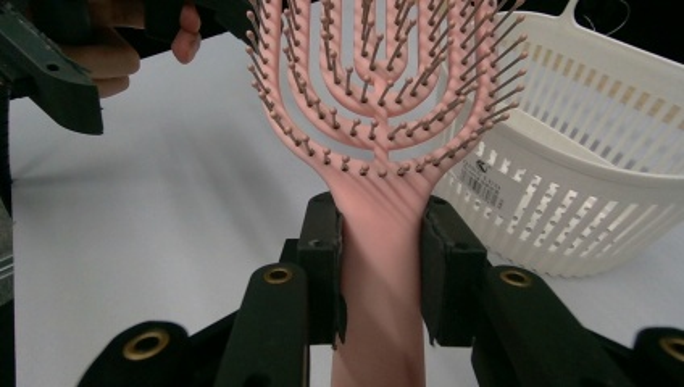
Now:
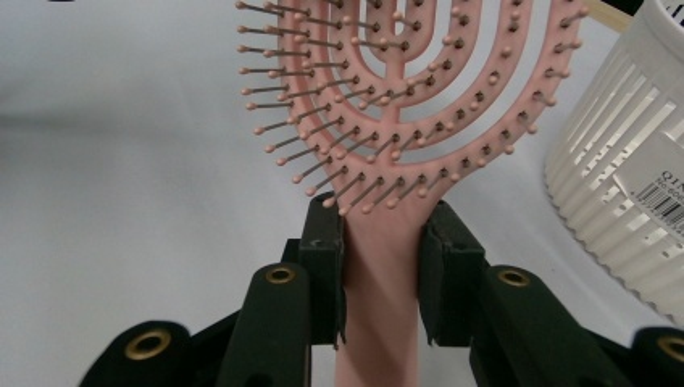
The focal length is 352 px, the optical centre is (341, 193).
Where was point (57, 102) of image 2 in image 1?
[73, 168]
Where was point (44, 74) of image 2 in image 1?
[62, 149]
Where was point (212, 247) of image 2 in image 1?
[187, 255]
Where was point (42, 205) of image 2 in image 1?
[69, 242]
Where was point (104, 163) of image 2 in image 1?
[109, 207]
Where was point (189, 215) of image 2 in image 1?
[171, 235]
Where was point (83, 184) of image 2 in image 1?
[96, 224]
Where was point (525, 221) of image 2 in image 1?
hidden
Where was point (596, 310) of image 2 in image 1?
hidden
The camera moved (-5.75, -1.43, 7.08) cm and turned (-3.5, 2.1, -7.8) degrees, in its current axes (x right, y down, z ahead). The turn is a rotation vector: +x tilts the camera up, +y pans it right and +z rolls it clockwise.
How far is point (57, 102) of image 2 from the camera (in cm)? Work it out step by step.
Same point in image 1: (73, 168)
Lens distortion: small
Without the rotation = (73, 168) rotated by (3.5, -2.1, 7.8) degrees = (57, 107)
Shift in y = 107 − 102 = 5 px, too small to triangulate
Depth by eye ≈ 23.9 cm
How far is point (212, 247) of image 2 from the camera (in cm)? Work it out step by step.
Same point in image 1: (187, 255)
Lens distortion: small
Without the rotation = (187, 255) rotated by (3.5, -2.1, 7.8) degrees = (167, 211)
Shift in x = 167 − 212 = -45 px
Pixels from centre = 167 − 341 = -174 px
Depth = (focal length × move right − pixels from centre × move ahead) ÷ shift = (352 × (-5.75) − (-174) × 7.08) ÷ (-45) = (-2024 − (-1231.92)) ÷ (-45) = -792.08 ÷ (-45) = 17.6 cm
